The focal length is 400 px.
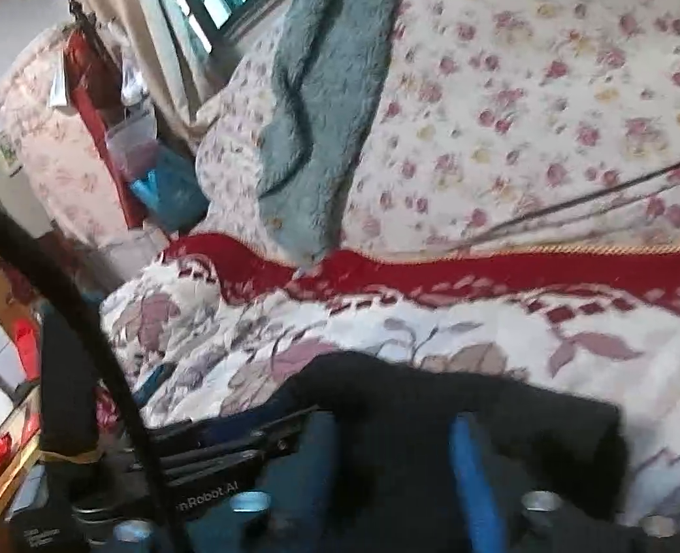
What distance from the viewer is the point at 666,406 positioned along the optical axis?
0.567ft

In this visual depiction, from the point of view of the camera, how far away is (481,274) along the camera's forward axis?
1.443 ft

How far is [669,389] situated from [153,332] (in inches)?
31.21

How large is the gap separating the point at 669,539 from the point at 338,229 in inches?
25.50

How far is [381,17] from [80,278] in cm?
157.7

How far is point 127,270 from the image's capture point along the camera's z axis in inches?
66.00

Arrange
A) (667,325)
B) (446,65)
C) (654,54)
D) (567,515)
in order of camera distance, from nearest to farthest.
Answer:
(567,515), (667,325), (654,54), (446,65)

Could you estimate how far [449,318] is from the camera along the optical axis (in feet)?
1.21

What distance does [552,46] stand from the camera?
394mm

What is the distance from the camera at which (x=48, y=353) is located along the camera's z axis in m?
0.13

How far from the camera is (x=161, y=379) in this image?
0.58 m

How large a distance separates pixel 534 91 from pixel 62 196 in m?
1.88

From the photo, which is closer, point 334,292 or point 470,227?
point 470,227

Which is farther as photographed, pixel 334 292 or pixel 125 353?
pixel 125 353

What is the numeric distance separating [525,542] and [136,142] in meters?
1.33

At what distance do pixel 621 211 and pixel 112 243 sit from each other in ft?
6.07

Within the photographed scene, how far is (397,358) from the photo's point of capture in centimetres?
35.0

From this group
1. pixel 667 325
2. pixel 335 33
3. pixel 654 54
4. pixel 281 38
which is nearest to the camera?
pixel 667 325

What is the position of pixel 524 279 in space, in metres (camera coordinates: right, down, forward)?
(0.190, 0.000, 0.389)

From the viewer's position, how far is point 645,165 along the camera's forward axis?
0.32m

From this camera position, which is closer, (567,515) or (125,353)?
(567,515)

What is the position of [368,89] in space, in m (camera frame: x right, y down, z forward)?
(0.038, -0.299, 0.593)

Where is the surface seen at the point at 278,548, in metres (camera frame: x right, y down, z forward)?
(-0.013, 0.052, 0.065)
